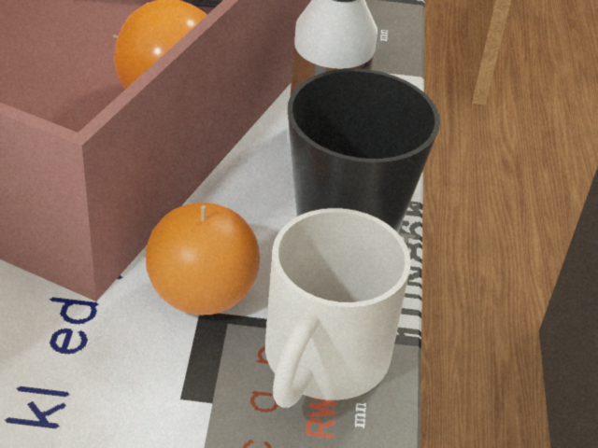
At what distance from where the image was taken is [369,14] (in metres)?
0.665

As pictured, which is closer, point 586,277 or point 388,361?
point 388,361

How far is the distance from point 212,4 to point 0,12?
0.559 feet

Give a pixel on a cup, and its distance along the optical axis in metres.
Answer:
[363, 131], 0.656 metres

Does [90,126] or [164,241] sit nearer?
[90,126]

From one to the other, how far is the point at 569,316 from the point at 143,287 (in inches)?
46.04

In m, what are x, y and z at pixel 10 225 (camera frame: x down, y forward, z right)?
(0.001, 0.602, -0.170)

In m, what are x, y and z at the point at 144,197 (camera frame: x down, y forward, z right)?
(-0.016, 0.620, -0.094)

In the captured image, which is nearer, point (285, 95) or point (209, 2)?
point (285, 95)

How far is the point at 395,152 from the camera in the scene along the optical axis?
652 mm

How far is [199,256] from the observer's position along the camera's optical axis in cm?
56.8

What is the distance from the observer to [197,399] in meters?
0.565

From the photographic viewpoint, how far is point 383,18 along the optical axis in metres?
0.865

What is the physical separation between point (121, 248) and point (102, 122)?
100mm

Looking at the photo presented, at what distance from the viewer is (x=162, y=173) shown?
63.1 cm

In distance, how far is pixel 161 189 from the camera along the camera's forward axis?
2.094 ft

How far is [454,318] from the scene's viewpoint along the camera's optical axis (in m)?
1.871

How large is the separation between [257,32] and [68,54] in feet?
0.587
